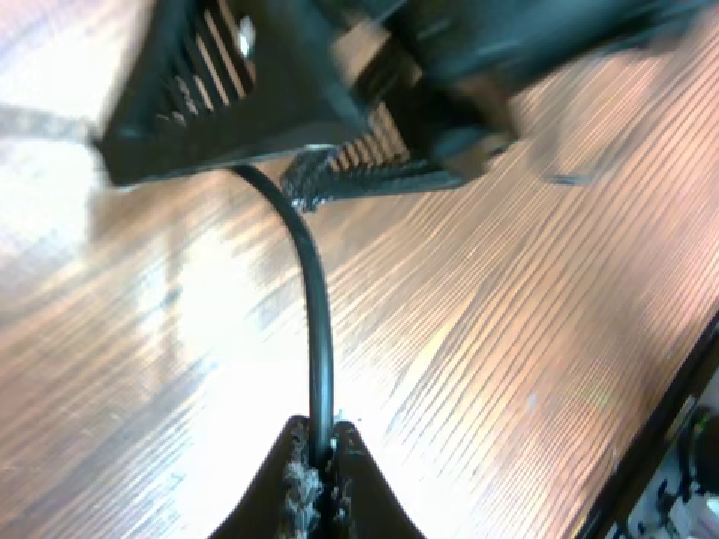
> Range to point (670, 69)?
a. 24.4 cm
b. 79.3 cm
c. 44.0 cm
c.
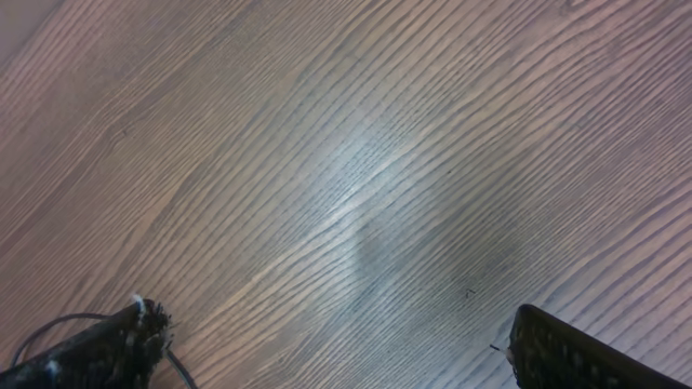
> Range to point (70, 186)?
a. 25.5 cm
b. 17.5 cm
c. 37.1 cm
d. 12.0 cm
c.
